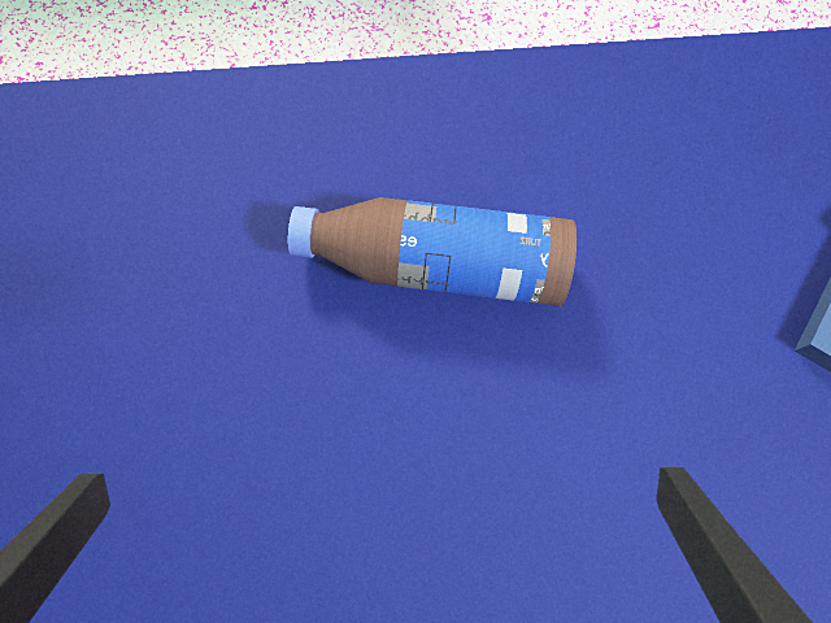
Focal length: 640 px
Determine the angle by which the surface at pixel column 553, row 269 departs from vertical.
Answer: 57°
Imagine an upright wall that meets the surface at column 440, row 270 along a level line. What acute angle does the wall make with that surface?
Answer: 37°
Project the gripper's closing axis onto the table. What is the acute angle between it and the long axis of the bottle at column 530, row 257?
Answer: 7°
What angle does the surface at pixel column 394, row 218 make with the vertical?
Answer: 81°
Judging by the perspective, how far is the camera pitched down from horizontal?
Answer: 72°
